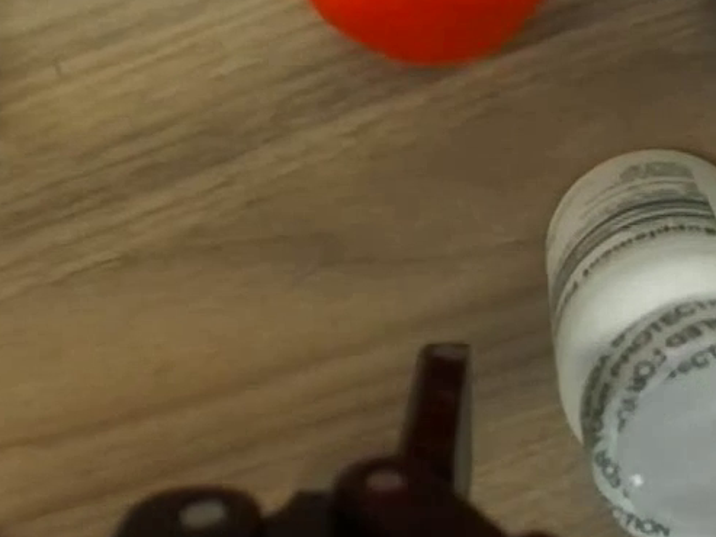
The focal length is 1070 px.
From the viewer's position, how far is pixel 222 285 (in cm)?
24.7

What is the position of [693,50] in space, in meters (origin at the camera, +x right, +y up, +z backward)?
(0.069, 0.045, -0.211)

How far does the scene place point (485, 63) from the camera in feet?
0.715

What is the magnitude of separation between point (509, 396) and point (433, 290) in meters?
0.032

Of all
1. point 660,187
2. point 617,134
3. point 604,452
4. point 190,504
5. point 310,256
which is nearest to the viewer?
point 190,504

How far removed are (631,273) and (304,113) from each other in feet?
0.282

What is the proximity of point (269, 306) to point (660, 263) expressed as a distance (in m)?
0.105

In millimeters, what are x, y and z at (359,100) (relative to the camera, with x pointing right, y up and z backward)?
(1, 35, -225)

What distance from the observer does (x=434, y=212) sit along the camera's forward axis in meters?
0.233

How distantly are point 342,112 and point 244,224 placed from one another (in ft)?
0.112

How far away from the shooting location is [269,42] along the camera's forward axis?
22.3cm

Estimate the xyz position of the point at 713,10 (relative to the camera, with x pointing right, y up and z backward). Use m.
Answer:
(0.072, 0.052, -0.207)

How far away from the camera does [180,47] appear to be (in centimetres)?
22.5

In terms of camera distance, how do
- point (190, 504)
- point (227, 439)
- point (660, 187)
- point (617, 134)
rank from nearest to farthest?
point (190, 504), point (660, 187), point (617, 134), point (227, 439)

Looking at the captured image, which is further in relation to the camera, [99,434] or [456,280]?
[99,434]

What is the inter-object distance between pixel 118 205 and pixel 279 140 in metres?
0.039

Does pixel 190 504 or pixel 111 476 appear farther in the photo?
pixel 111 476

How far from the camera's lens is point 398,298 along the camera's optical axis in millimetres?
243

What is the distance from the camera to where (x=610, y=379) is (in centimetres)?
15.9

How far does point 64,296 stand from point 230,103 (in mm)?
61

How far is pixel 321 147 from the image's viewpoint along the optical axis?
0.755ft

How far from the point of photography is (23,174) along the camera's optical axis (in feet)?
0.794
